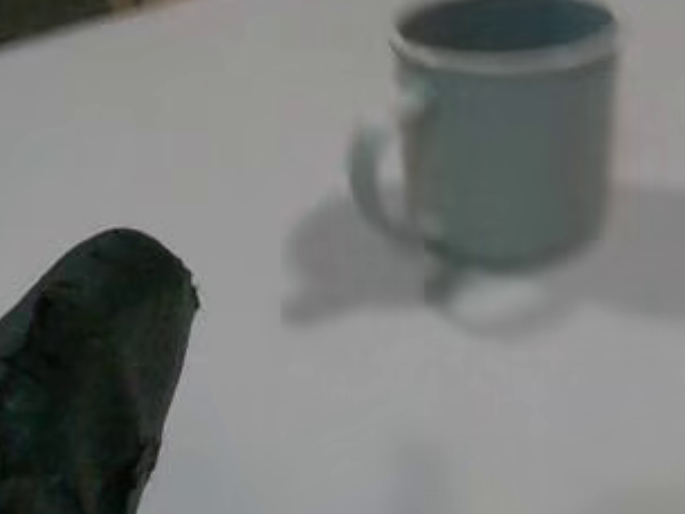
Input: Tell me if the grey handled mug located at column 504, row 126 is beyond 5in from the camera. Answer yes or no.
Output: yes
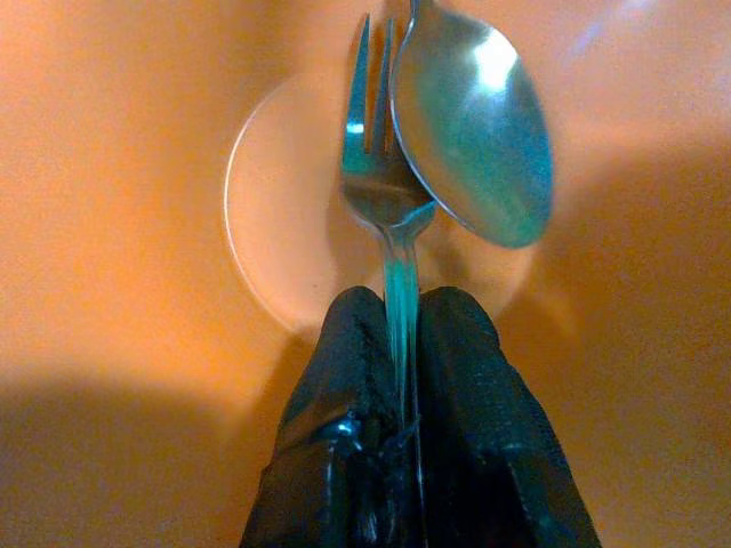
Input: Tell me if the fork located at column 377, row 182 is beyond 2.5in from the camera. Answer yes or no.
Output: yes
